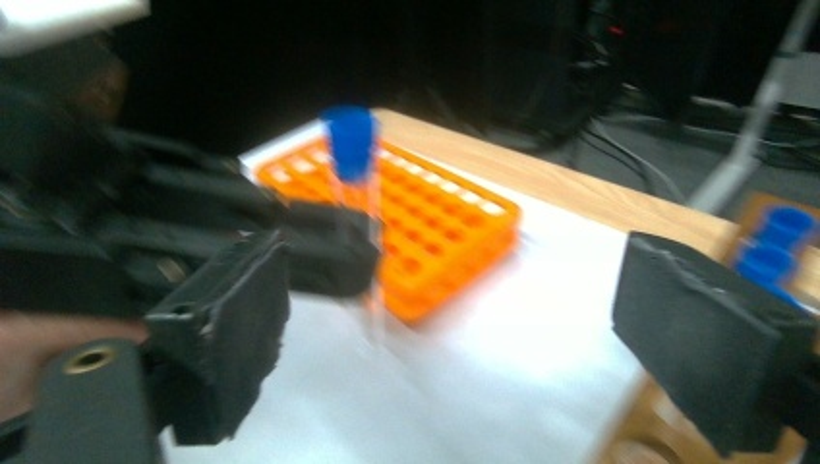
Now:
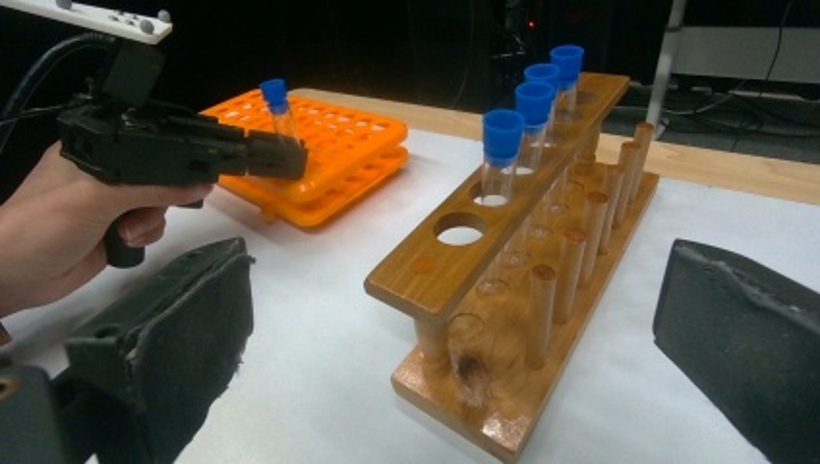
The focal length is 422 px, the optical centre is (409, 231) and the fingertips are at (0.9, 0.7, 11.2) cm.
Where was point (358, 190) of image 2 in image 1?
[464, 281]
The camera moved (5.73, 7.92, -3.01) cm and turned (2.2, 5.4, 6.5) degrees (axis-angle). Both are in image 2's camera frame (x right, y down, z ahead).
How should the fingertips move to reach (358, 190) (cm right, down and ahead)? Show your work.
Same point in image 1: (464, 281)
Lens distortion: small
Corrected for the turn = (464, 281) rotated by (-2.2, -5.4, -6.5) degrees = (430, 293)
Parallax in y = 293 - 190 = 103 px
Pixels from centre = 293 - 231 = 62 px
Depth = (focal length · move down - pixels from centre · move ahead) / parallax = (422 · 7.92 - 62 · (-3.01)) / 103 = (3342.24 - (-186.62)) / 103 = 3528.86 / 103 = 34.3 cm
Right of the camera = (x - centre x) · depth / focal length = (358 - 409) · 34.3 / 422 = -4.1 cm
Down from the camera = (y - centre y) · depth / focal length = (190 - 231) · 34.3 / 422 = -3.3 cm
Offset = (right, down, depth) - fingertips = (-4.1, -3.3, 34.3) - (0.9, 0.7, 11.2) = (-5.0, -4.0, 23.1) cm
Would closing now pinch that exact spot? no
